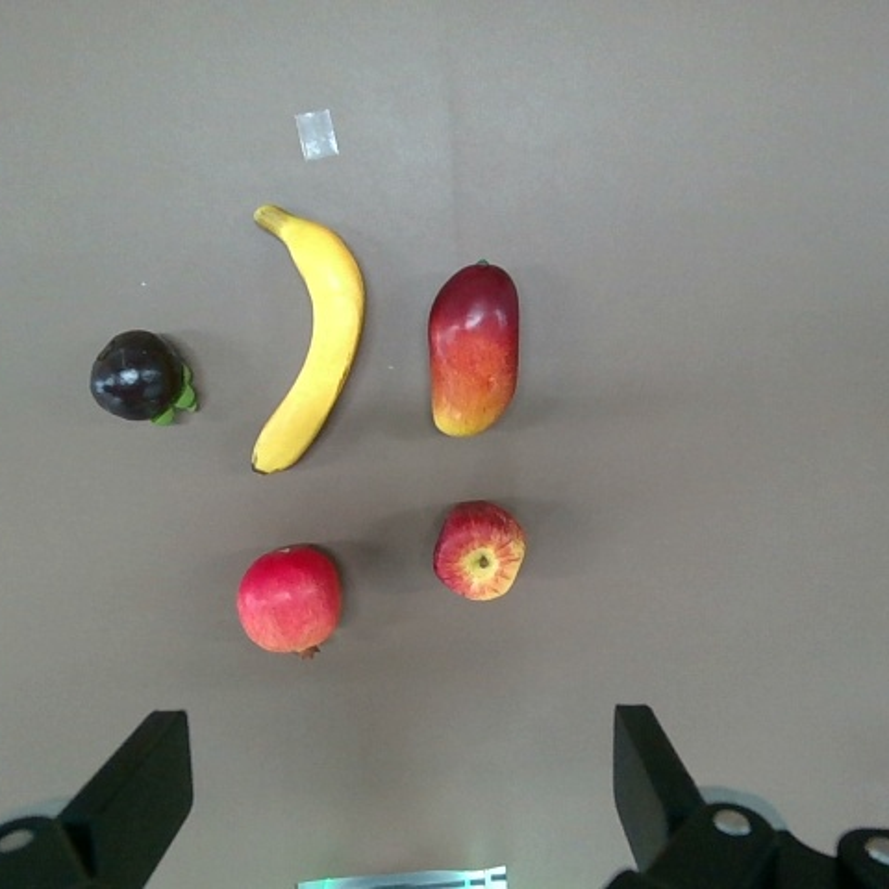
1. Tell me the horizontal and vertical moves to align the end effector with the long yellow banana at (325, 260). (Unit: centimetres) Return JSON. Count left and down as positive.
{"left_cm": 7.7, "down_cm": -16.4}
2. Does the end effector need a leftward or rightward shift to align with the apple at (480, 538)? Return JSON.
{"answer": "right"}
3. Estimate how far the evenly red round fruit at (287, 601) sits to the left or right of the gripper tips. (Unit: centimetres) Return JSON. Use signs: + is left.
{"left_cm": 10.9}
4. Report the distance the apple at (480, 538) lies ahead of the fingertips along the gripper's heading. (Unit: centimetres) Return JSON.
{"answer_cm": 35.2}
5. What advance is still needed to bring the fingertips level with the evenly red round fruit at (287, 601) (centimetres)? Return JSON.
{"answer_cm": 34.7}
6. Suppose you drive the end effector forward by 70 centimetres. Would you still come up short of the long yellow banana at (325, 260)? Return JSON.
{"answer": false}
